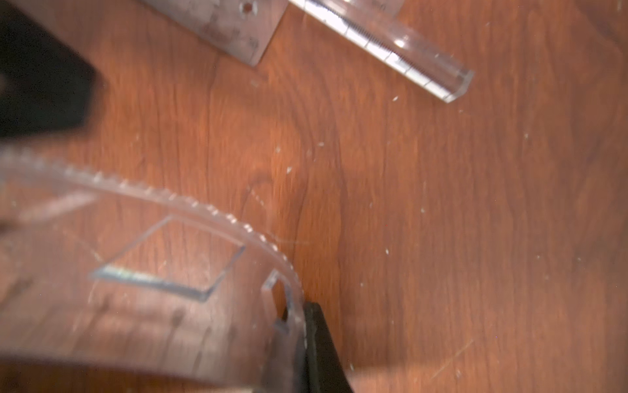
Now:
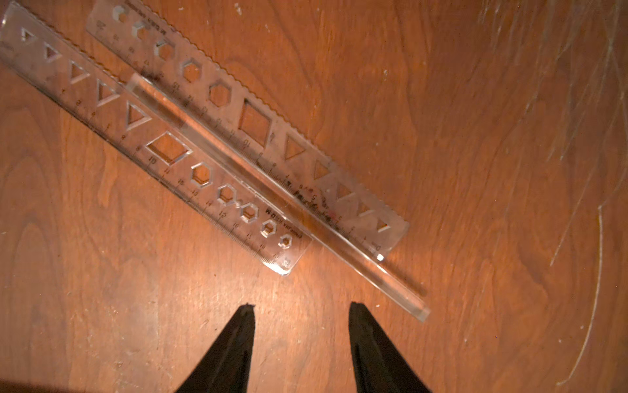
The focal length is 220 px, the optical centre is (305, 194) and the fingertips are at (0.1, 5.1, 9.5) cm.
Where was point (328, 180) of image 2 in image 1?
out of view
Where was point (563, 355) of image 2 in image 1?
out of view
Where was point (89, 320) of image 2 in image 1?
out of view
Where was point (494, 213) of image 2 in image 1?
out of view
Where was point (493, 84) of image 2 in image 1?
out of view
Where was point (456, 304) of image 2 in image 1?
[503, 82]
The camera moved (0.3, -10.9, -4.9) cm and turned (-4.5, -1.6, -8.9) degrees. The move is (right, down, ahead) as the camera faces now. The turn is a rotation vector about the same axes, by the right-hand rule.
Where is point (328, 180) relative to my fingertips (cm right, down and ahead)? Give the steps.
Same point in image 1: out of view, so can't triangulate
Depth by eye ≈ 13.4 cm
Right of the camera ≈ 1.4 cm
Down from the camera ≈ -0.7 cm
Offset = (right, down, depth) - fingertips = (1.4, -0.7, 13.4) - (0.1, 5.1, 9.5) = (1.3, -5.8, 3.9) cm
Between the fingers? no
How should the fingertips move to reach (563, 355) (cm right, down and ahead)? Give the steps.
Same point in image 1: out of view, so can't triangulate
Depth by eye ≈ 15.2 cm
Right of the camera ≈ 17.8 cm
Down from the camera ≈ 10.4 cm
Offset = (right, down, depth) - fingertips = (17.8, 10.4, 15.2) - (0.1, 5.1, 9.5) = (17.7, 5.3, 5.7) cm
Between the fingers? no
